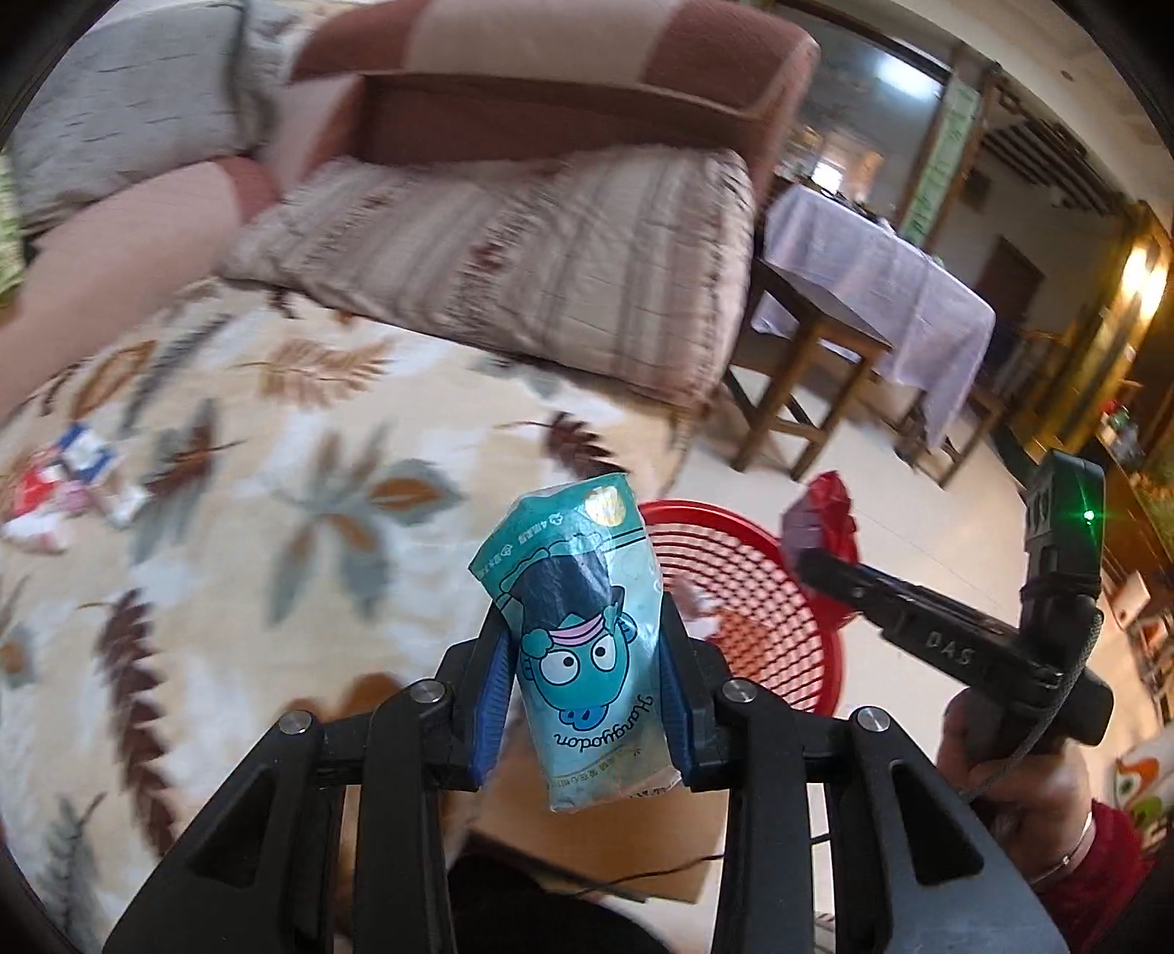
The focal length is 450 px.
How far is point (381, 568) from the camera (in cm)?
24.9
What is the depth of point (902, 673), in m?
0.763
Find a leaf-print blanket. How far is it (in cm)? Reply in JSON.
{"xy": [328, 465], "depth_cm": 29.2}
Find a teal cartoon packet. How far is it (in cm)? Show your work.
Position in the image: (569, 568)
Opposite edges: (518, 668), (658, 620)
Size in pixels = sqrt((658 - 518)^2 + (668 - 620)^2) = 148 px
Actual size ≈ 3.3 cm
Distance from the camera = focal length * actual size / size in pixels = 450 * 3.3 / 148 = 10.0 cm
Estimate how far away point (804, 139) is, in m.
2.343
